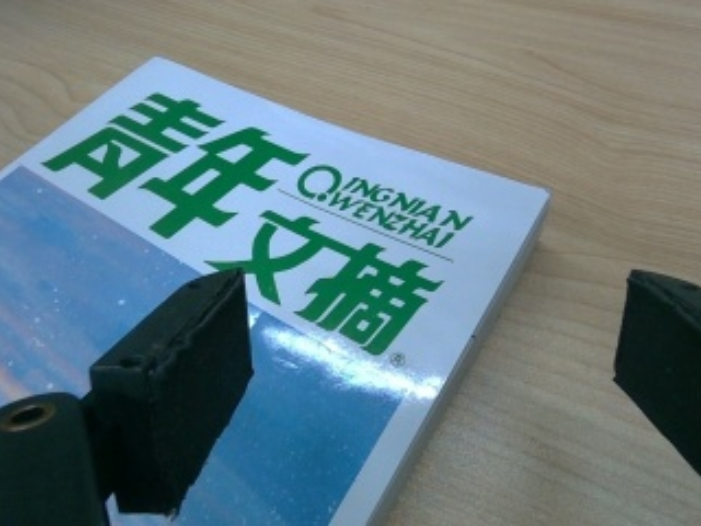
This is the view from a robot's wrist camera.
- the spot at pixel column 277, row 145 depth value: 17.9 cm
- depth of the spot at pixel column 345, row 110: 21.0 cm
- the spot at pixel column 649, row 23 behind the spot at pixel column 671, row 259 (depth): 6.5 cm
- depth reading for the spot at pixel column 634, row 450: 12.3 cm
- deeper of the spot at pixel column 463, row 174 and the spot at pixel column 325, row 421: the spot at pixel column 463, row 174
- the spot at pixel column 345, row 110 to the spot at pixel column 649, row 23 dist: 15.3 cm
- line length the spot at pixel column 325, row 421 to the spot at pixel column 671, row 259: 12.5 cm
